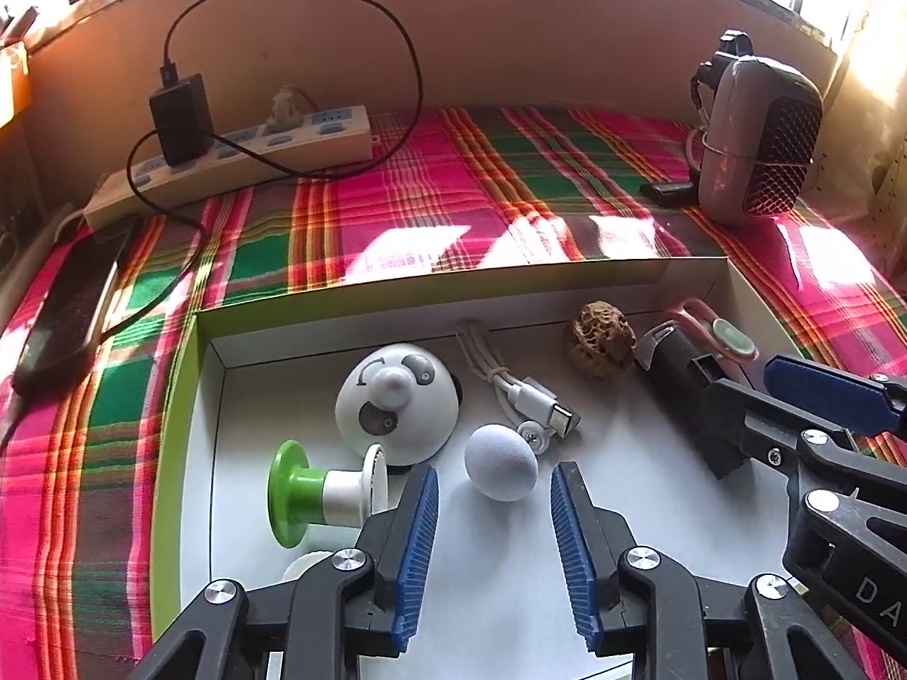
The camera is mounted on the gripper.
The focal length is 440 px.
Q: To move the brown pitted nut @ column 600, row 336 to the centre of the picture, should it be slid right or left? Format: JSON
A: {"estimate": "left"}
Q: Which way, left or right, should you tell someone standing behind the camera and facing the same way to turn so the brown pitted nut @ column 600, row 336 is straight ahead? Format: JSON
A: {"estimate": "right"}
